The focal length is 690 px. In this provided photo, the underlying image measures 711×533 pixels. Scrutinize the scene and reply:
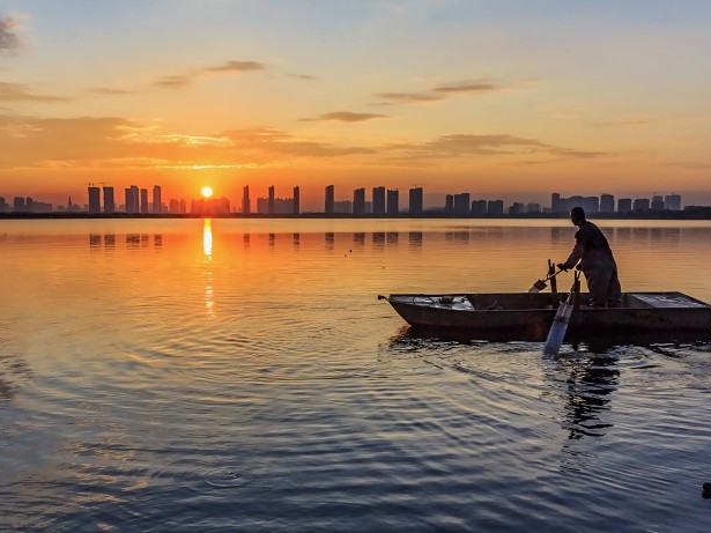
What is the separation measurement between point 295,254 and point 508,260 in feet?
59.6

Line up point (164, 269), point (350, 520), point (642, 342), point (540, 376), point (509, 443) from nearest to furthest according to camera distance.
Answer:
point (350, 520)
point (509, 443)
point (540, 376)
point (642, 342)
point (164, 269)

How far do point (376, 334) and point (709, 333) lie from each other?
30.6 feet

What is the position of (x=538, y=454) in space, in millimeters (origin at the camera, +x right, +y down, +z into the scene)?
(2641, 2724, 9912)

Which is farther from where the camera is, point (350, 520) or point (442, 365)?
point (442, 365)

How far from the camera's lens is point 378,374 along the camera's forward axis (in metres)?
14.9

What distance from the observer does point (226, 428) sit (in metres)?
11.0

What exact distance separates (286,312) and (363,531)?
17.0 metres

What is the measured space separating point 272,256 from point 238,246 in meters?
18.9

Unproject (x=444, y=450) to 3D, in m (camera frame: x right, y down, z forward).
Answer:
(1.30, 2.68, 10.02)

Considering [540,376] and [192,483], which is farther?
[540,376]

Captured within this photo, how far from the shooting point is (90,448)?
1016 cm

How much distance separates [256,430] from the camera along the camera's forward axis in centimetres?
1086

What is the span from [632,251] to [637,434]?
55.4 metres

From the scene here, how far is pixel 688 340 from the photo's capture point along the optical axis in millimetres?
18745

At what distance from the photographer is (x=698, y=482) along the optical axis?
885 centimetres

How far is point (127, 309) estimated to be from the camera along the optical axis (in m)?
25.2

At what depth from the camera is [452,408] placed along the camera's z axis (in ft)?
39.6

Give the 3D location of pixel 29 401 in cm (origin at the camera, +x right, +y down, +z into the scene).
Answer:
(-600, 249, 1275)

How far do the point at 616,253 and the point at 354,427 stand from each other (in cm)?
5313

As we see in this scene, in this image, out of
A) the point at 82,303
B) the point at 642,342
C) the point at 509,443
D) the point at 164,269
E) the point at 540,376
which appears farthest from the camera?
the point at 164,269

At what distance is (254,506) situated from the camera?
322 inches

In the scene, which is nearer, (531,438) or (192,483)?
(192,483)
